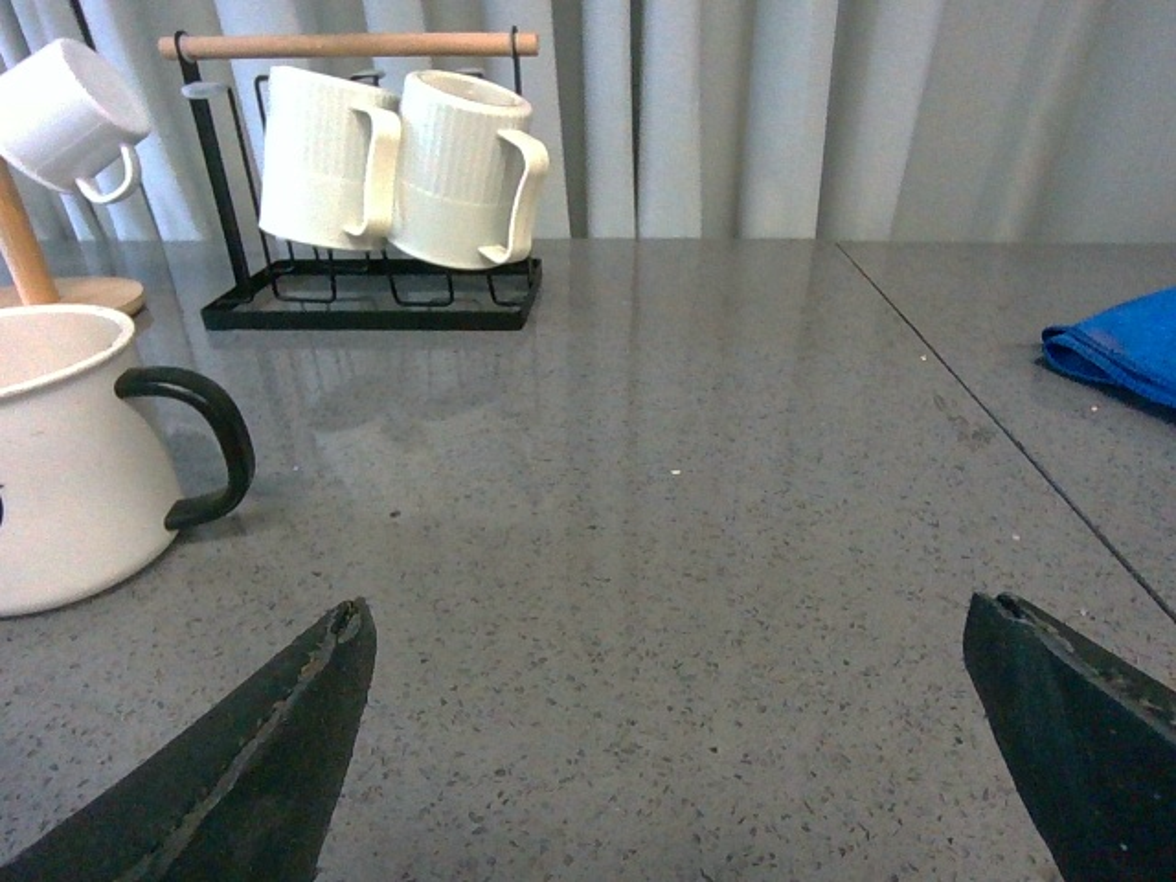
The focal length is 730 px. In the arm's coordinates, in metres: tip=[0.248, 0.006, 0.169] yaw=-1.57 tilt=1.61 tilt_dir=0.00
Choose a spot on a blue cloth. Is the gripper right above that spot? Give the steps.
Blue cloth: at (1121, 339)
Going straight down, the gripper lands: below the picture
Gap right in the picture ≈ 0.285 m
Gap up in the picture ≈ 0.307 m
Picture right, in the arm's axes = (cos(yaw), sin(yaw)) = (cos(-1.57), sin(-1.57)) = (0.001, -1.000)
Picture up, in the arm's axes = (-sin(yaw), cos(yaw)) = (1.000, 0.001)
Move = gap right · picture right + gap up · picture up = 0.285 · (0.001, -1.000) + 0.307 · (1.000, 0.001) = (0.307, -0.285) m
New position = tip + move = (0.248, 0.006) + (0.307, -0.285) = (0.555, -0.279) m
Length of the move = √(0.307² + (-0.285)²) = 0.419 m
Lined up (within 0.02 m)? 0.419 ≥ 0.02, so no
